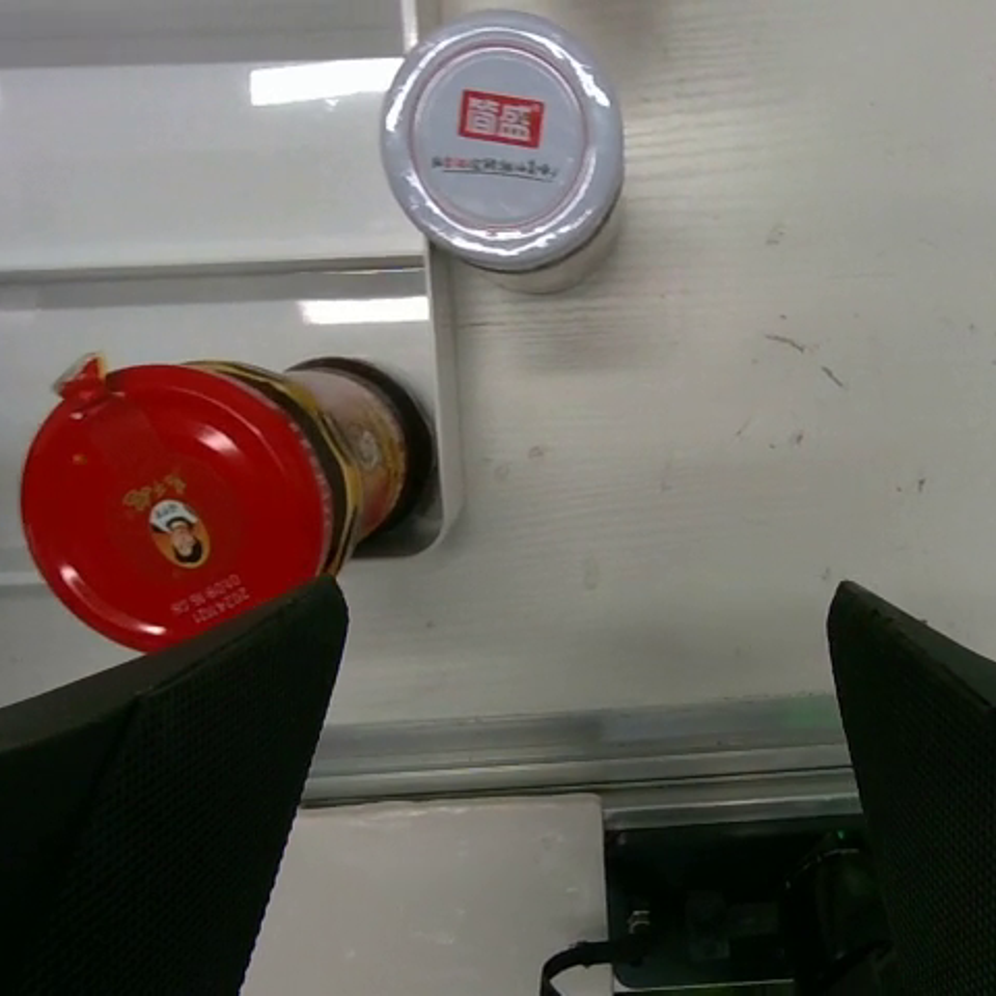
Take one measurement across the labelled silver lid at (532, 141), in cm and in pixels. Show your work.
Physical size ≈ 6.0 cm
Edges: (382, 141), (621, 141)
Apparent size = 621 - 382 = 239 px
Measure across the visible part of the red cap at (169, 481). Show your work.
Physical size ≈ 6.2 cm
Edges: (29, 549), (293, 423)
Apparent size = √((293 - 29)² + (549 - 423)²) = 293 px
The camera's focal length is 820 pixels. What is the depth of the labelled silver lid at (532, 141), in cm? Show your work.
Depth = focal length · physical size / apparent size = 820 · 6.0 / 239 = 20.6 cm
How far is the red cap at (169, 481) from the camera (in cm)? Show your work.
Depth = focal length · physical size / apparent size = 820 · 6.2 / 293 = 17.4 cm
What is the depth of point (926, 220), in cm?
29.7
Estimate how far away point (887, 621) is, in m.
0.122
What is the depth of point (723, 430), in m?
0.311
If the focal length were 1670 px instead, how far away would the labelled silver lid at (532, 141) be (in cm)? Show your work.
Depth = focal length · physical size / apparent size = 1670 · 6.0 / 239 = 41.9 cm
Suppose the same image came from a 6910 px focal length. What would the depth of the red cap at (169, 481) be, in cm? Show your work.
Depth = focal length · physical size / apparent size = 6910 · 6.2 / 293 = 146.2 cm
